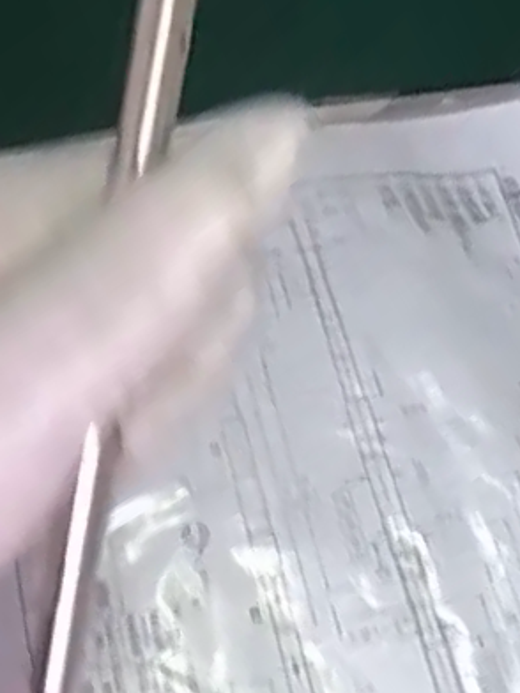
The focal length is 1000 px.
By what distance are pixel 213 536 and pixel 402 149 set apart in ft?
0.511

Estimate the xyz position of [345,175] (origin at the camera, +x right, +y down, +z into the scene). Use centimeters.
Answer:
(2.7, -5.4, 34.7)

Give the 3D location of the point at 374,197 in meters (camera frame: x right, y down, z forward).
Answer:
(0.036, -0.047, 0.346)

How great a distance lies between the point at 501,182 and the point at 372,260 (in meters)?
0.060

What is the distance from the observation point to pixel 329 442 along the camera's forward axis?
29.5cm

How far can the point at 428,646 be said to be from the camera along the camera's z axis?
26.5 centimetres

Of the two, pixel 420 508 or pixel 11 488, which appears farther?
pixel 420 508

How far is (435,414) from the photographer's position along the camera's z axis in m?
0.305

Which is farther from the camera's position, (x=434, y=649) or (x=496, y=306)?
(x=496, y=306)

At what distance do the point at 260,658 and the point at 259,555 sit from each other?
0.095ft

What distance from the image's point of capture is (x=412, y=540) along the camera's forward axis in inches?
11.11

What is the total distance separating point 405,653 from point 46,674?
0.119 metres

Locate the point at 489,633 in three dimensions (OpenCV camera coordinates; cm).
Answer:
(6.1, 7.7, 27.0)

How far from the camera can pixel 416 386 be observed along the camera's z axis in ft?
1.013

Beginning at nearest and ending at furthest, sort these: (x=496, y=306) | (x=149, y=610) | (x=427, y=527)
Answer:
(x=149, y=610)
(x=427, y=527)
(x=496, y=306)

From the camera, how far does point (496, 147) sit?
0.368m

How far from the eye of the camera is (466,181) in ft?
1.185

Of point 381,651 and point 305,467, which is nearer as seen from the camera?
point 381,651

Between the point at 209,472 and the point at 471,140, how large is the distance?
0.514 ft

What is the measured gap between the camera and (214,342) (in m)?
0.157

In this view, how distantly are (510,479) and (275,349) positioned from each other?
3.03 inches

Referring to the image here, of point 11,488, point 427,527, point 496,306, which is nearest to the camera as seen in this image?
point 11,488

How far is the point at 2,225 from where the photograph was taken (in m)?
0.154
